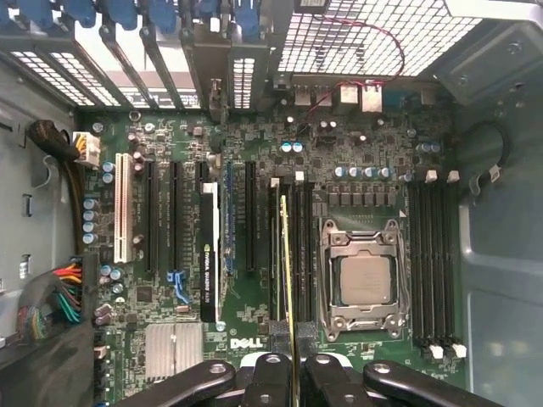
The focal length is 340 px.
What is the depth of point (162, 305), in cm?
27.3
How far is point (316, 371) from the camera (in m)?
0.107
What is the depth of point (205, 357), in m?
0.273
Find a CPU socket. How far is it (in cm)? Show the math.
Location: (362, 279)
Endpoints: (360, 231), (365, 329)
Size in pixels = √((365 - 360)² + (329 - 231)²) = 98 px
Physical size ≈ 8.2 cm
Depth = focal length × physical size / size in pixels = 340 × 8.2 / 98 = 28.4 cm
